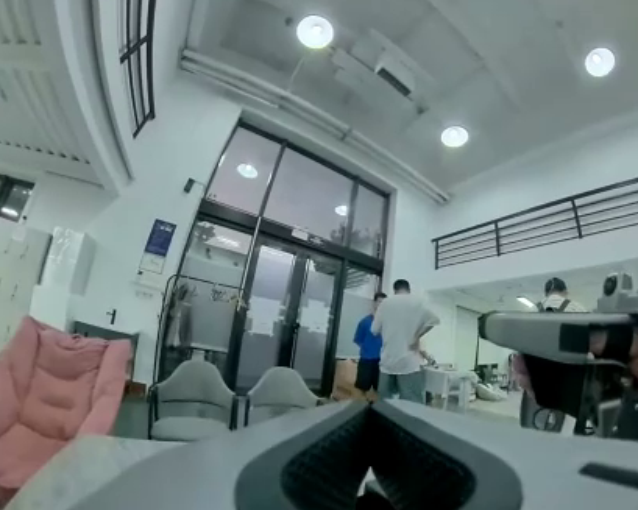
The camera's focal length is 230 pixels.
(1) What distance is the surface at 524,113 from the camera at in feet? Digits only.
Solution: 10.4
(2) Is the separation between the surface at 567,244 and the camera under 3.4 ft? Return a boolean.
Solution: False
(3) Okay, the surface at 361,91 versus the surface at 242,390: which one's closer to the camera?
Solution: surface at 242,390
